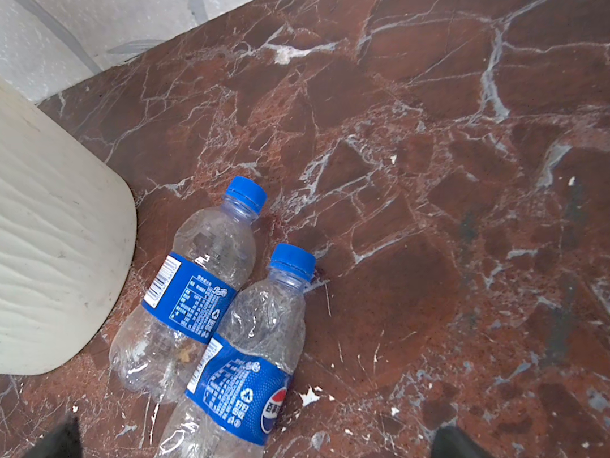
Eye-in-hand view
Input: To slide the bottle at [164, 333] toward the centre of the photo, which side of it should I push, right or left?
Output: left
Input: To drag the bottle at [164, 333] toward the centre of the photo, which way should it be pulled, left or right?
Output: right
